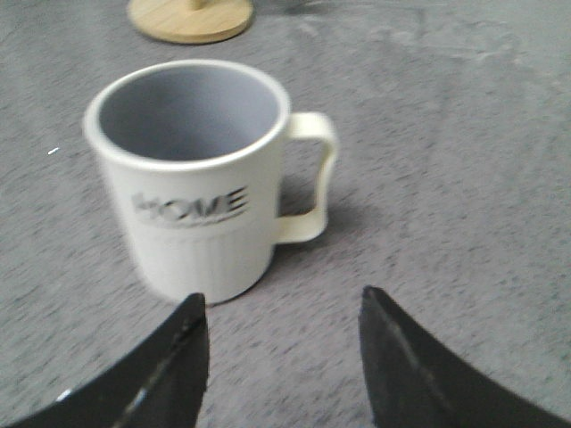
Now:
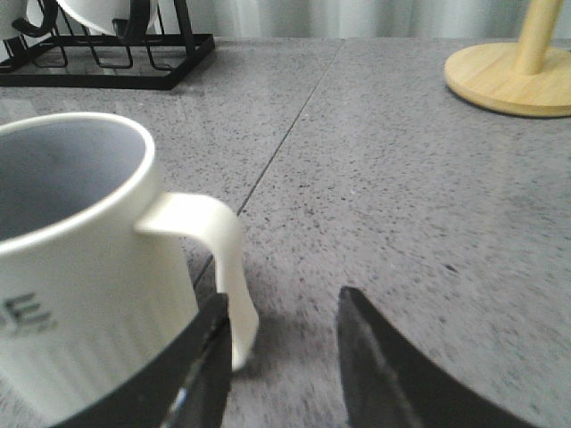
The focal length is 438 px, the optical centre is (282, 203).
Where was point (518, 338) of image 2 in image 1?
[96, 190]
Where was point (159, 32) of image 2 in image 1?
out of view
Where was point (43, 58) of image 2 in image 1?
out of view
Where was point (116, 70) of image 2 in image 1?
out of view
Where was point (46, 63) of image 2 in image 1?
out of view
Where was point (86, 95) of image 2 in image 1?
out of view
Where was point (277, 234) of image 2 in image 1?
out of view
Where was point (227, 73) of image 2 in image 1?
out of view
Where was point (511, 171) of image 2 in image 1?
hidden
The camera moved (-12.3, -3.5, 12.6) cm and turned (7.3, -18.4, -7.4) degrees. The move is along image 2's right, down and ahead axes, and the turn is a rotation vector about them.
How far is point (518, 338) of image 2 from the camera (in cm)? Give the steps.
In image 1: (96, 190)
Lens distortion: small
With the camera's turn undone = (96, 190) rotated by (-7.3, 18.4, 7.4) degrees = (246, 232)
Shift in x = 246 - 518 = -272 px
Pixels from centre = 246 - 282 = -36 px
Depth = (focal length * move right - pixels from centre * move ahead) / shift = (438 * (-12.3) - (-36) * 12.6) / (-272) = (-5387.4 - (-453.6)) / (-272) = -4933.8 / (-272) = 18.1 cm
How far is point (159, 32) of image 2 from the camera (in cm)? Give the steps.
In image 1: out of view, so can't triangulate
Depth ≈ 55.1 cm
